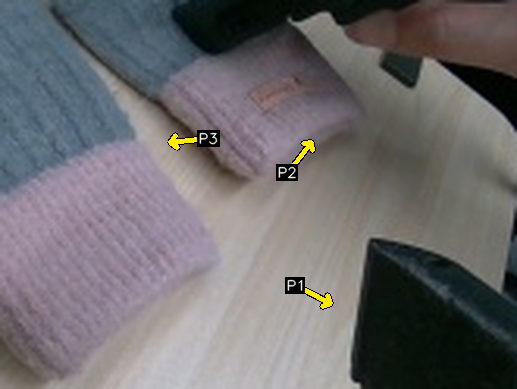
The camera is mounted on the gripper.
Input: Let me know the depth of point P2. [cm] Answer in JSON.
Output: {"answer_cm": 28.2}
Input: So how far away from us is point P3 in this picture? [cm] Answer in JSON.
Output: {"answer_cm": 25.7}
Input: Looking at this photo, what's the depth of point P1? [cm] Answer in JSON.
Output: {"answer_cm": 26.0}
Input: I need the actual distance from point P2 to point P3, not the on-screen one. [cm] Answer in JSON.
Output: {"answer_cm": 5.9}
